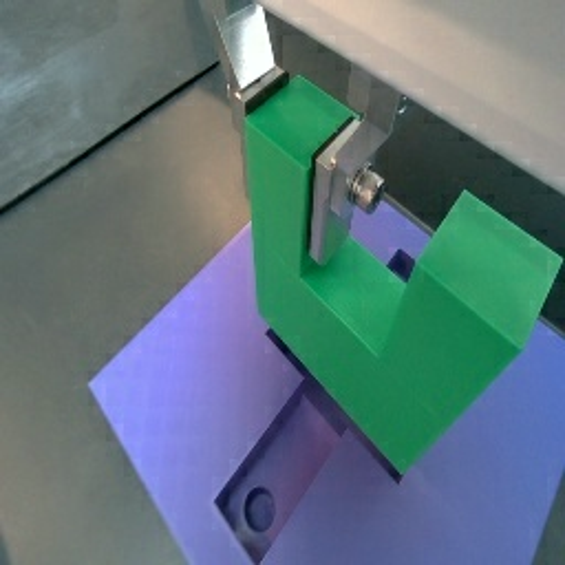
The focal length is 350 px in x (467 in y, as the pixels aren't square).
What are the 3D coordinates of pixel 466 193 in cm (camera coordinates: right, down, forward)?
(6.1, -2.1, 10.9)

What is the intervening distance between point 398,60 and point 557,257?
0.068m

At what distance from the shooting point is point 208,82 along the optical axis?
1.496ft

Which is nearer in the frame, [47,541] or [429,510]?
[429,510]

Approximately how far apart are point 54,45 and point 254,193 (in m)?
0.377

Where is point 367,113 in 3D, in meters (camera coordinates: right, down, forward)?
(0.028, -0.040, 0.107)

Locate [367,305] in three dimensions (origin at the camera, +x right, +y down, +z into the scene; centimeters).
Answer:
(3.9, 0.8, 14.7)

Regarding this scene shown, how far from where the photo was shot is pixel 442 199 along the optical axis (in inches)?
13.83

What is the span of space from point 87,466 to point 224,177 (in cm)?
23.9

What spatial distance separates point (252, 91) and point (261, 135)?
0.015 meters

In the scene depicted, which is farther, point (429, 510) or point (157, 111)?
point (157, 111)

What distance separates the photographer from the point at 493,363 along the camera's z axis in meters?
0.094

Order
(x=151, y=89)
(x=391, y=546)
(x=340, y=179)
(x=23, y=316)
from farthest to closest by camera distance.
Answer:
1. (x=151, y=89)
2. (x=23, y=316)
3. (x=391, y=546)
4. (x=340, y=179)

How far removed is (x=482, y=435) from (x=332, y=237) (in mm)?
141

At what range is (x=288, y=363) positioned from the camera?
22.1 centimetres

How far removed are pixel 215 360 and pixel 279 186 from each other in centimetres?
12.2

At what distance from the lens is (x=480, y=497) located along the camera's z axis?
7.25 inches

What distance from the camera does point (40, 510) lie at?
23.6cm

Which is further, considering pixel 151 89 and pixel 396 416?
pixel 151 89

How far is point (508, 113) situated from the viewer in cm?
6.1

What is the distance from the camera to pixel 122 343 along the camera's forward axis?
0.291 m

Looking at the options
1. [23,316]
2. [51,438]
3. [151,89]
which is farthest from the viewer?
[151,89]

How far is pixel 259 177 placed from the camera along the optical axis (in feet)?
0.447
